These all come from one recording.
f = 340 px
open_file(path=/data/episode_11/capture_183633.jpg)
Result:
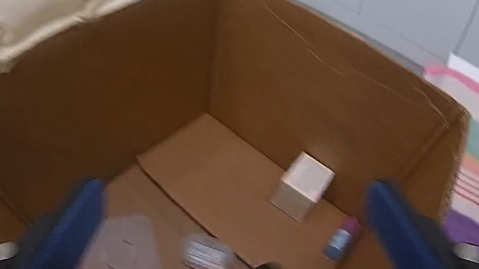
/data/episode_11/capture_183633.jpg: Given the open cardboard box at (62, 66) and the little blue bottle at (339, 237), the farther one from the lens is the little blue bottle.
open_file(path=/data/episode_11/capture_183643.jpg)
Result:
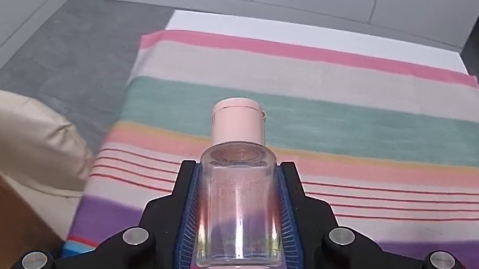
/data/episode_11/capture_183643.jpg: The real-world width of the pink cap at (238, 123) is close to 1.9 cm.
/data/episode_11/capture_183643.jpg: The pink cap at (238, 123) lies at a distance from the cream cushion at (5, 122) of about 34.3 cm.
